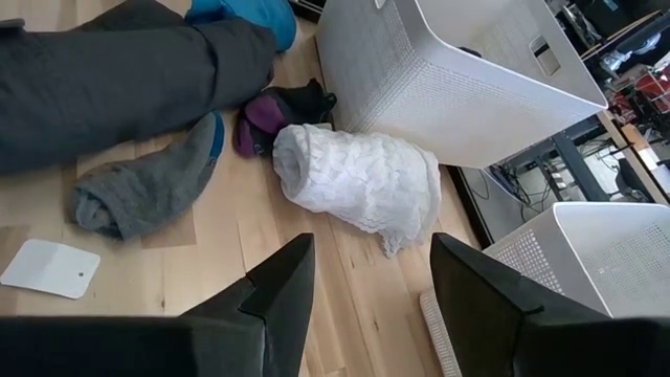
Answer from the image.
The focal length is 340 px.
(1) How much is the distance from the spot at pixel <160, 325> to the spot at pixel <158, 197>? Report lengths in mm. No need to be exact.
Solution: 291 millimeters
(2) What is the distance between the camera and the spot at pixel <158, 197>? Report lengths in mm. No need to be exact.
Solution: 292 millimeters
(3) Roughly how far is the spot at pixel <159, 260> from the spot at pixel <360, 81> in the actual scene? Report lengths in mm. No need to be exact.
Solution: 308 millimeters
